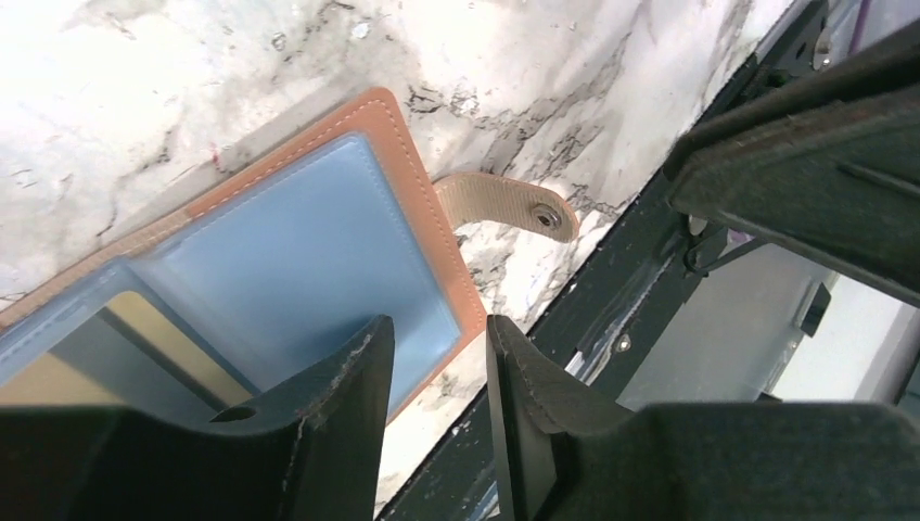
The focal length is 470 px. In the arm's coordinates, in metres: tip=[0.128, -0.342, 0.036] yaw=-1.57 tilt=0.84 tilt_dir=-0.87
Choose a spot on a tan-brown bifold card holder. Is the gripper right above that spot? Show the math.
Tan-brown bifold card holder: pixel (218, 299)
Going straight down, the gripper lands at: (417, 311)
Error right in the picture ≈ -0.058 m
Error up in the picture ≈ 0.022 m
Picture right, in the arm's axes = (cos(yaw), sin(yaw)) = (cos(-1.57), sin(-1.57)) = (0.001, -1.000)
Picture up, in the arm's axes = (-sin(yaw), cos(yaw)) = (1.000, 0.001)
Move = error right · picture right + error up · picture up = -0.058 · (0.001, -1.000) + 0.022 · (1.000, 0.001) = (0.022, 0.058) m
New position = tip + move = (0.128, -0.342) + (0.022, 0.058) = (0.150, -0.284) m
Distance to move = √(0.022² + 0.058²) = 0.062 m
Lined up (within 0.02 m)? 0.062 ≥ 0.02, so no
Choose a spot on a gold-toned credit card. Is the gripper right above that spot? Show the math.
Gold-toned credit card: pixel (126, 360)
Going straight down, the gripper lands at: (417, 311)
Error right in the picture ≈ -0.080 m
Error up in the picture ≈ 0.013 m, ignoring height (the point only appears below the landing spot because of the viewpoint)
Picture right, in the arm's axes = (cos(yaw), sin(yaw)) = (cos(-1.57), sin(-1.57)) = (0.001, -1.000)
Picture up, in the arm's axes = (-sin(yaw), cos(yaw)) = (1.000, 0.001)
Move = error right · picture right + error up · picture up = -0.080 · (0.001, -1.000) + 0.013 · (1.000, 0.001) = (0.013, 0.080) m
New position = tip + move = (0.128, -0.342) + (0.013, 0.080) = (0.141, -0.262) m
Distance to move = √(0.013² + 0.080²) = 0.081 m
Lined up (within 0.02 m)? 0.081 ≥ 0.02, so no
